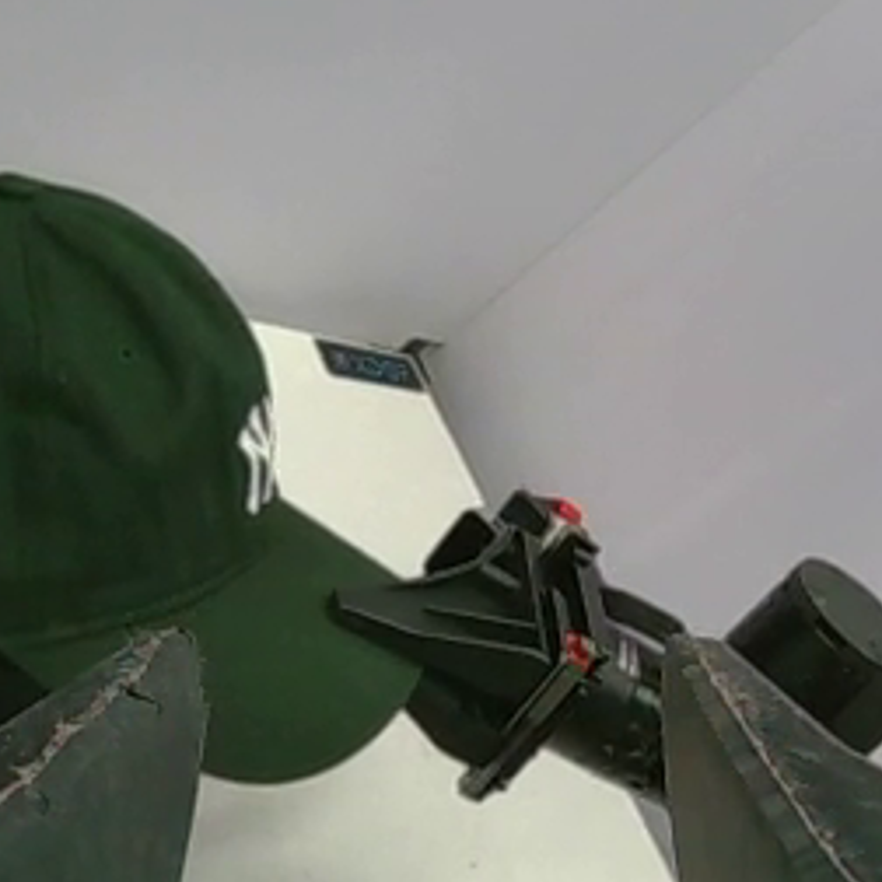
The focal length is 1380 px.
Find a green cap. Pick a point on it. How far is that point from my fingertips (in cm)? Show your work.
Where the fingertips would meet: at (428, 665), depth ~ 14.9 cm
Green cap: at (8, 435), depth ~ 40.5 cm
Forward = object depth - fingertip depth = 40.5 - 14.9 = 25.6 cm
Right of the fingertips ~ -13.3 cm
Down from the fingertips ~ -3.9 cm
Straight-line distance = sqrt(forward**2 + right**2 + down**2) = sqrt(25.6**2 + (-13.3)**2 + (-3.9)**2) = 29.1 cm
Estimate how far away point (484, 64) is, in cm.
85.6
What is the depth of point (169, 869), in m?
0.139
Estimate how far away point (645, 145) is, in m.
1.002
